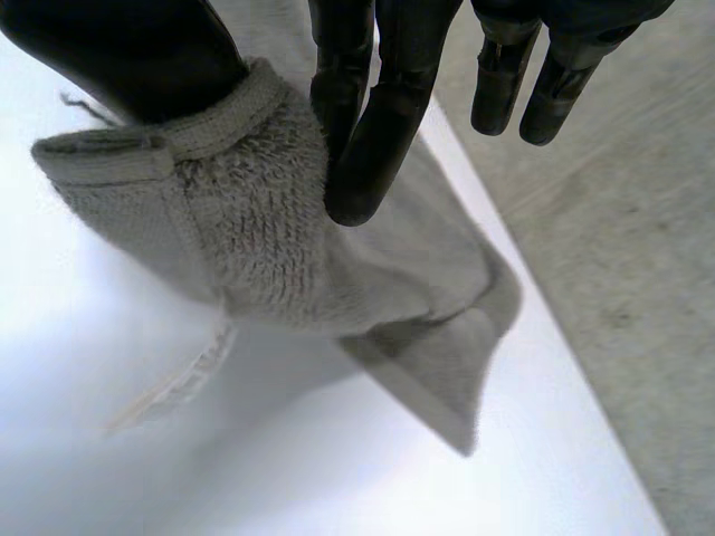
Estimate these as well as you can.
The surface at column 542, row 221 vs the surface at column 326, row 506, which is nearer the lens?
surface at column 326, row 506
Could you figure out which of the surface at column 635, row 97 and the surface at column 701, row 407 is farther away?
surface at column 635, row 97
Based on this photo, what's the distance between the surface at column 636, row 303 and the surface at column 516, row 147 (millimeters)? Digits only.
282
In this picture, how far from the camera is the surface at column 636, row 303 (millimeters)? Digits only.
532
Find the difference in distance from the camera, the surface at column 516, row 147 versus the surface at column 321, row 480. Measure in millimeters. Digits only.
439
How much is the distance from the surface at column 542, row 221 to the surface at column 635, row 97 (millimeters)? Digits only.
192
How far are the surface at column 321, row 480 and the surface at column 326, row 506 from each other (millimeters)? Digits only.
13
